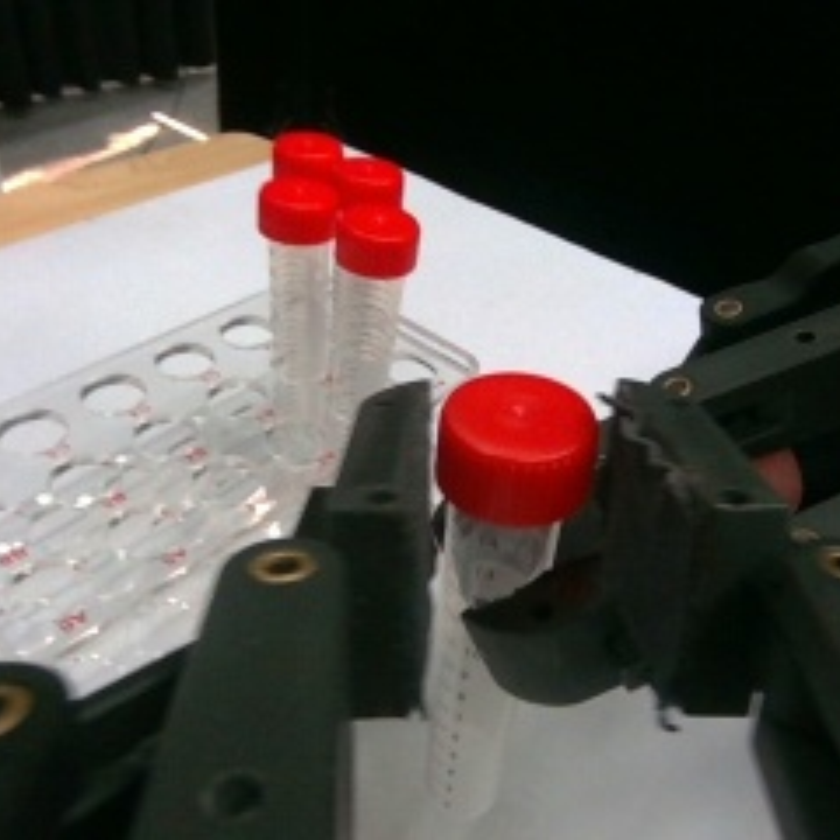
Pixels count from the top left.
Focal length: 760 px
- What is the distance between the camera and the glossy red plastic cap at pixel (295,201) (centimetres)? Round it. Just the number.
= 19
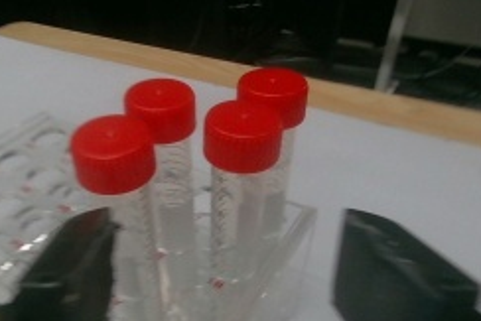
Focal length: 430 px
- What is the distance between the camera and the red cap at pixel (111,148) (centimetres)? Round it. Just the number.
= 10
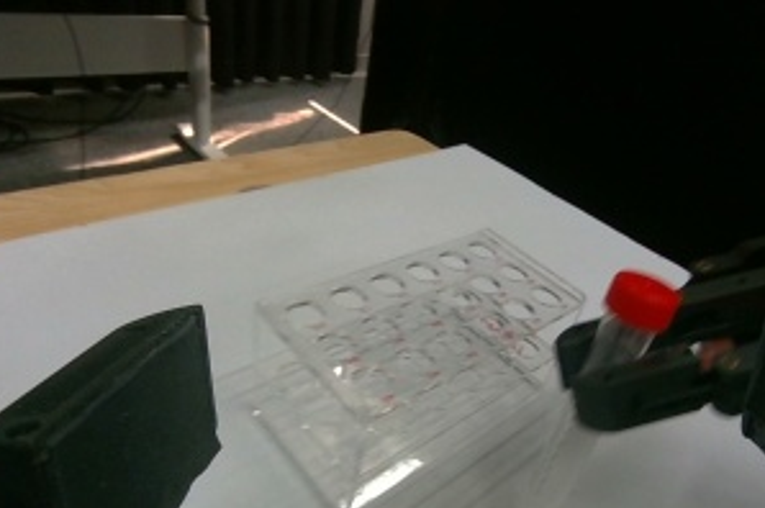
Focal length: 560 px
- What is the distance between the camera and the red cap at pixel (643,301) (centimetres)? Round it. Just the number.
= 17
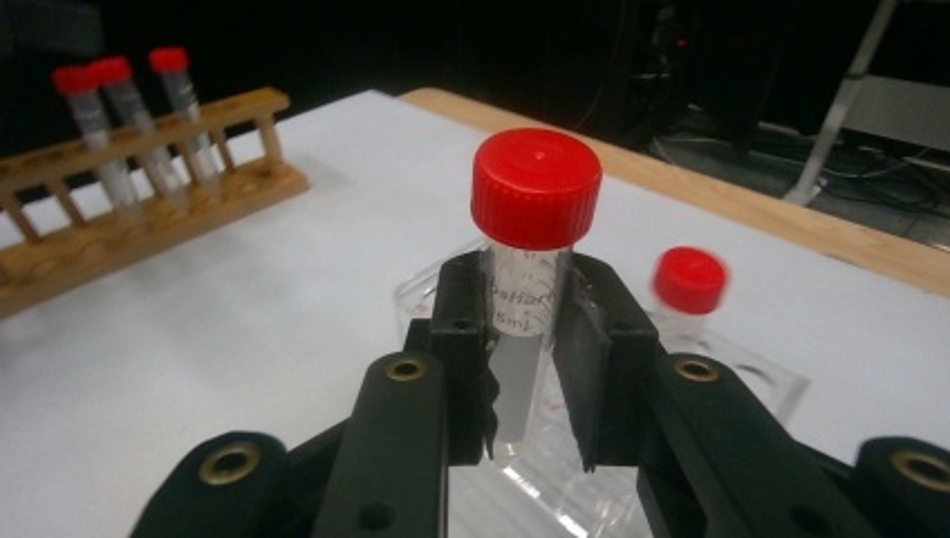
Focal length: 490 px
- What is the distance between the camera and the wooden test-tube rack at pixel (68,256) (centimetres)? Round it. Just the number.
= 35
